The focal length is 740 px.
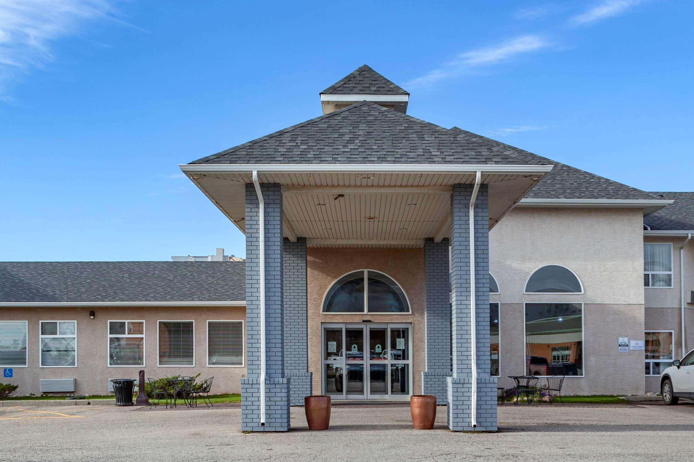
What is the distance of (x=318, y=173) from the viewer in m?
12.7

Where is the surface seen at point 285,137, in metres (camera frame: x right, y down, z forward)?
(-1.13, -1.70, 13.50)

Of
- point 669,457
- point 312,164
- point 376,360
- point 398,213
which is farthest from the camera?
point 376,360

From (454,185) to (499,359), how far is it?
9778mm

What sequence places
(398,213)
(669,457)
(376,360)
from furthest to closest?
(376,360) > (398,213) > (669,457)

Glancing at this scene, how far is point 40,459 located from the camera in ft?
34.4

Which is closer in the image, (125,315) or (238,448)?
(238,448)

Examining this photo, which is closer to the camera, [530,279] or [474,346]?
[474,346]

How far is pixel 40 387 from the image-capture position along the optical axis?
78.7ft

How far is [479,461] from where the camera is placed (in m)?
9.81

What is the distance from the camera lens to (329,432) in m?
12.9

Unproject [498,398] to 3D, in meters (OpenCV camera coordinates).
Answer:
(4.30, 4.75, 20.71)

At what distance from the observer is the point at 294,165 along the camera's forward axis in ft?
41.5

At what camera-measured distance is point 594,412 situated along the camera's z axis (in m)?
17.1

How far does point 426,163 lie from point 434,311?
7.49 meters

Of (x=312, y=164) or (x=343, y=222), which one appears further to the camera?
(x=343, y=222)

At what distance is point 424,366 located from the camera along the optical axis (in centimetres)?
2093

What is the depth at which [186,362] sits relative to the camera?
79.7 feet

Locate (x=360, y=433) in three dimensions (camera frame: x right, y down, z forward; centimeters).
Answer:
(24, 354, 1285)

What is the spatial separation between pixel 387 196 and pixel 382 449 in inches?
219

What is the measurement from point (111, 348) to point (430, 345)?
11198 millimetres

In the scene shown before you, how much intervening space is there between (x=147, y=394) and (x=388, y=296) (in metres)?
7.58

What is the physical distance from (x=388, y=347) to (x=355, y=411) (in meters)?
4.12
